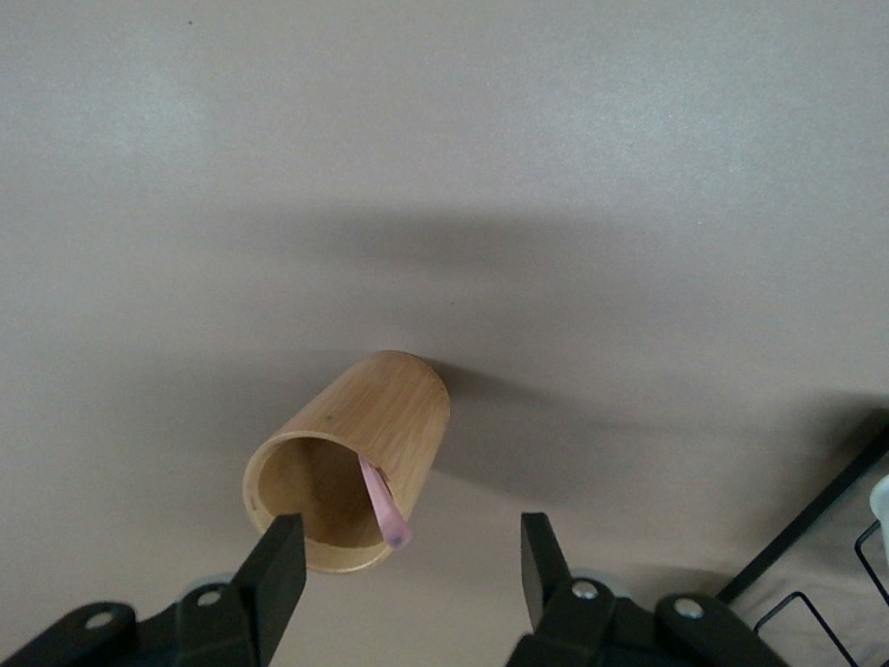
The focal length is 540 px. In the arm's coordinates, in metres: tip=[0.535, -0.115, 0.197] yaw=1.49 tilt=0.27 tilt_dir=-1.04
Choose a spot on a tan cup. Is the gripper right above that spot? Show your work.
Tan cup: pixel (384, 410)
Spot straight below the gripper: (494, 347)
Error right in the picture ≈ -0.048 m
Error up in the picture ≈ -0.014 m
Picture right, in the arm's axes = (cos(yaw), sin(yaw)) = (cos(1.49), sin(1.49)) = (0.081, 0.997)
Picture up, in the arm's axes = (-sin(yaw), cos(yaw)) = (-0.997, 0.081)
Move = error right · picture right + error up · picture up = -0.048 · (0.081, 0.997) + (-0.014) · (-0.997, 0.081) = (0.010, -0.049) m
Goal = tip + move = (0.535, -0.115) + (0.010, -0.049) = (0.545, -0.164) m
Length of the move = √(0.010² + (-0.049)²) = 0.050 m
Lined up (within 0.02 m)? 0.050 ≥ 0.02, so no
